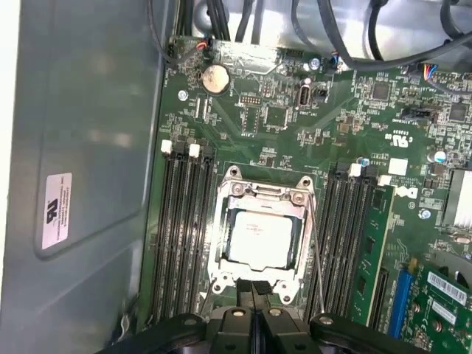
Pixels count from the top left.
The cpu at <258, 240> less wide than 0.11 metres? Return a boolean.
true
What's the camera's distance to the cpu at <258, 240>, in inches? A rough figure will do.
9 inches
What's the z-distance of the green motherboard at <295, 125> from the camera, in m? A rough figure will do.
0.22 metres
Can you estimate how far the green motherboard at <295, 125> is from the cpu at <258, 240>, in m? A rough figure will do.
0.09 metres
